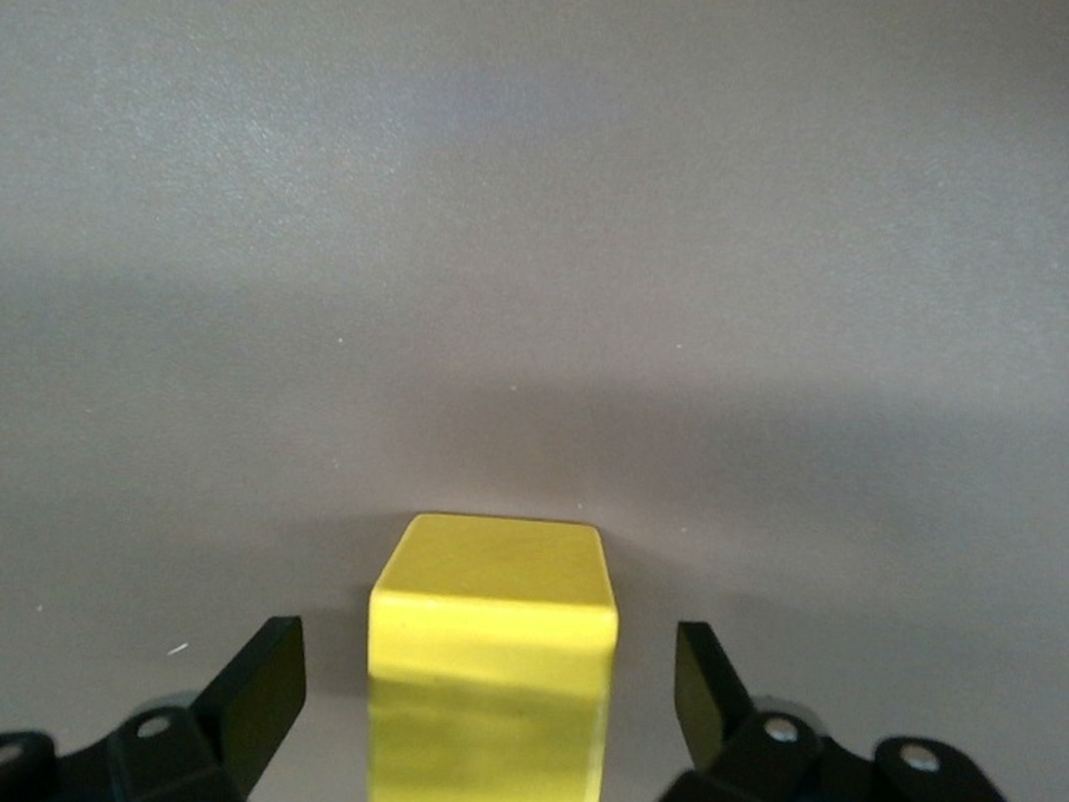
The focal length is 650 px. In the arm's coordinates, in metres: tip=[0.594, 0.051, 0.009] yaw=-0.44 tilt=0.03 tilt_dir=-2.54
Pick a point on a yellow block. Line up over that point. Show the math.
Yellow block: pixel (495, 660)
Going straight down, the gripper lands at: (496, 638)
Offset right in the image ~ 0.002 m
Offset up in the image ~ 0.012 m, after correcting for the viewing angle (in raw pixels, the point is below the landing spot)
Image right, in the arm's axes = (cos(yaw), sin(yaw)) = (cos(-0.44), sin(-0.44)) = (0.905, -0.426)
Image up, in the arm's axes = (-sin(yaw), cos(yaw)) = (0.426, 0.905)
Move = offset right * image right + offset up * image up = 0.002 * (0.905, -0.426) + 0.012 * (0.426, 0.905) = (0.007, 0.010) m
Target = tip + move = (0.594, 0.051) + (0.007, 0.010) = (0.601, 0.061) m
Distance to move = sqrt(0.007**2 + 0.010**2) = 0.012 m
Already lined up (within 0.02 m)? 0.012 < 0.02, so yes
